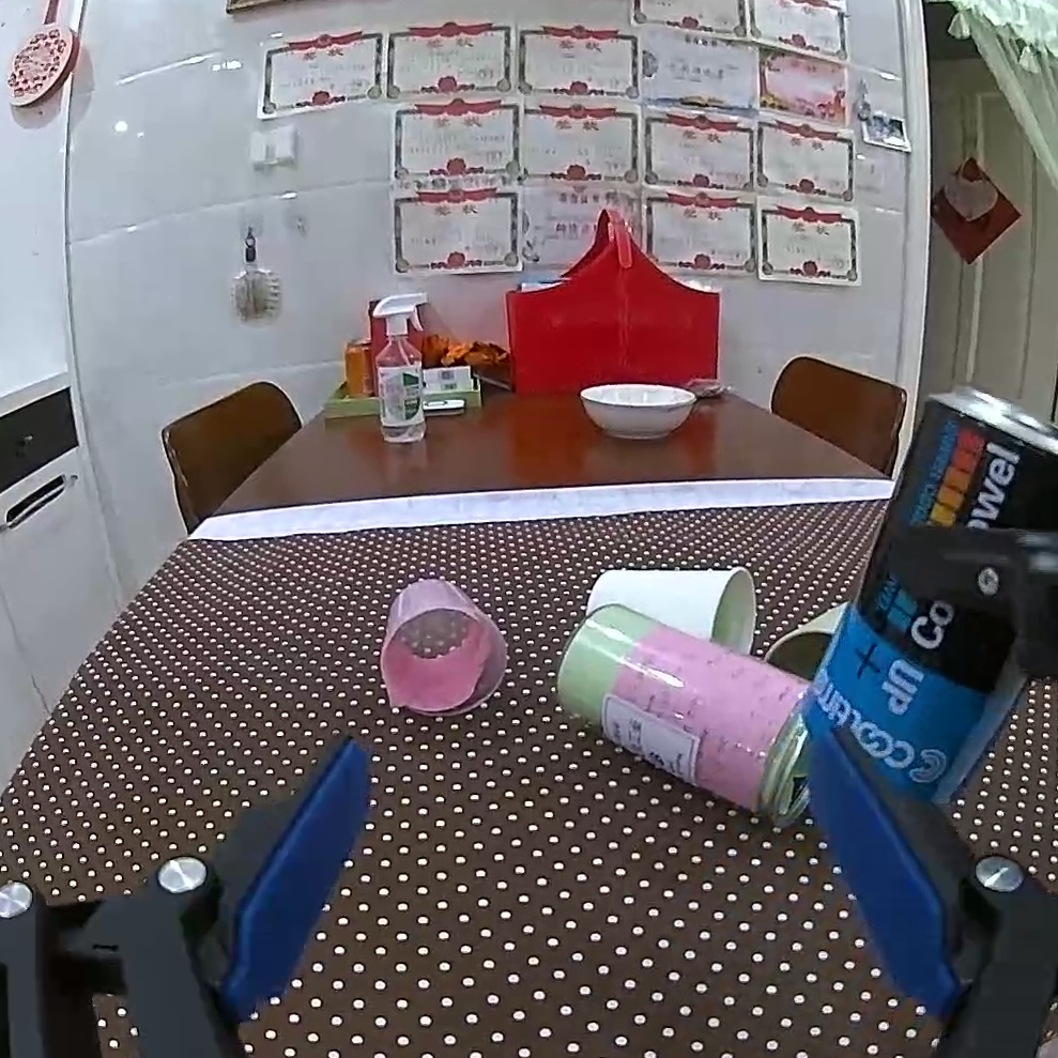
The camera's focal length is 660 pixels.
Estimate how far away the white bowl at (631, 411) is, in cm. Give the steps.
Real span ≈ 15.0 cm
Edges: (586, 411), (690, 411)
Apparent span = 690 - 586 = 104 px
Depth = focal length · real span / apparent span = 660 · 15.0 / 104 = 95.2 cm
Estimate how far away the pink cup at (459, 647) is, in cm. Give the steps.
Real span ≈ 6.9 cm
Edges: (382, 647), (505, 647)
Apparent span = 505 - 382 = 123 px
Depth = focal length · real span / apparent span = 660 · 6.9 / 123 = 37.0 cm
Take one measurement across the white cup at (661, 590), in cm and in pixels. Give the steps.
Real span ≈ 10.0 cm
Edges: (602, 575), (756, 615)
Apparent span = √((756 - 602)² + (615 - 575)²) = 159 px
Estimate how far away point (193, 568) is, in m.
0.538
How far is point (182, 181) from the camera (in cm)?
109.5
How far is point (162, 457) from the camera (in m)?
1.350
